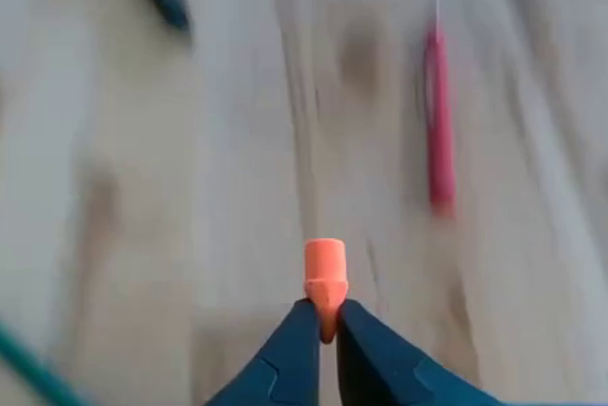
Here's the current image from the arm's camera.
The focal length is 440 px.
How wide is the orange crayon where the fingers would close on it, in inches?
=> Close to 0.4 inches.
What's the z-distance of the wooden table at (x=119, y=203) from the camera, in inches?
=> 6.3 inches, roughly.
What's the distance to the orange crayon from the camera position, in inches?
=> The depth is 4.2 inches.
